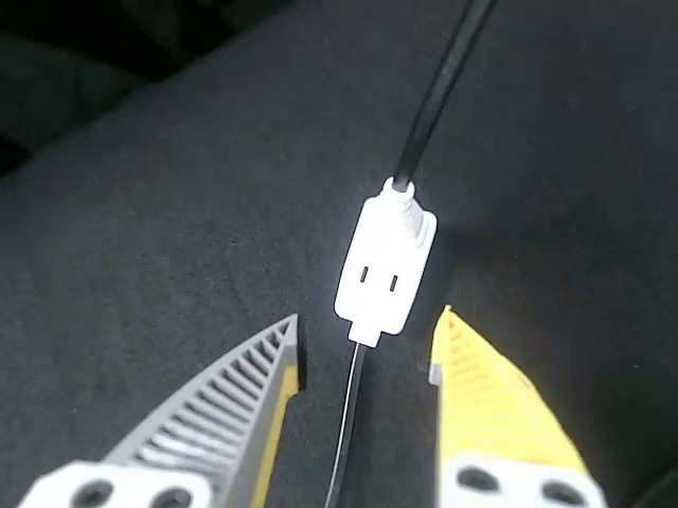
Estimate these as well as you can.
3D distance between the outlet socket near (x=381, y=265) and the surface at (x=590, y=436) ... 9.3 cm
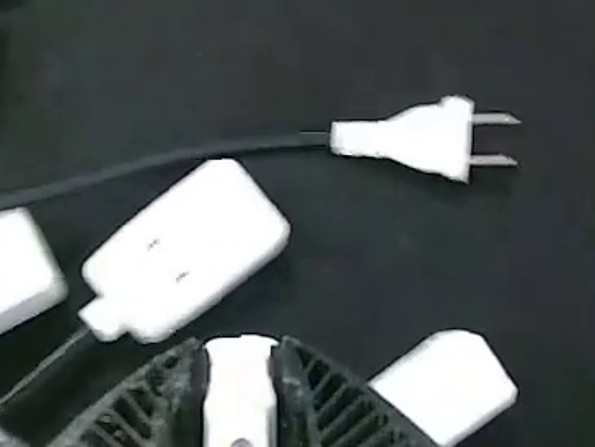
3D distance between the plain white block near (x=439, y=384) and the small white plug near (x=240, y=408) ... 8.3 cm
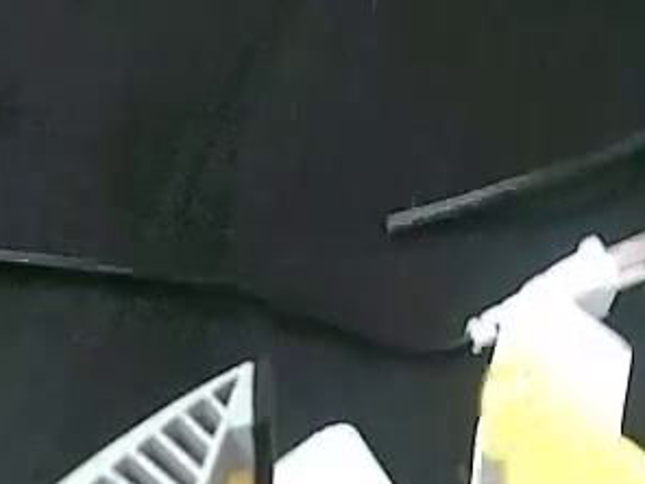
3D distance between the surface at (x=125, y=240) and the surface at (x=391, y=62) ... 9.4 cm
